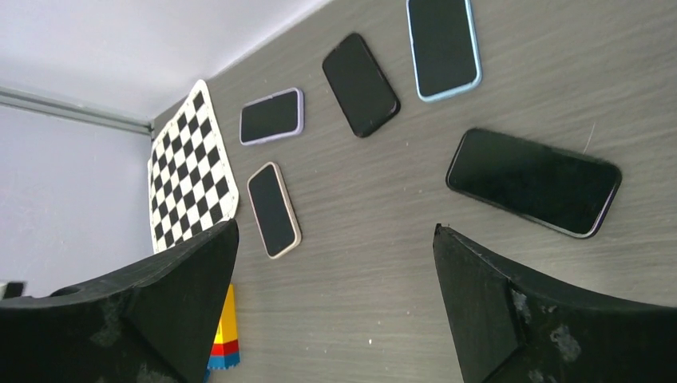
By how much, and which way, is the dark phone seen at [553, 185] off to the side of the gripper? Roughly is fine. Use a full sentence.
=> The left/right displacement of the dark phone seen at [553, 185] relative to the tool tip is 21 centimetres right.
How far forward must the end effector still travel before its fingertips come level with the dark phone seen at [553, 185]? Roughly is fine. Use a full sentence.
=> The forward offset of the dark phone seen at [553, 185] from the gripper's fingertips along the approach axis is 14 centimetres.
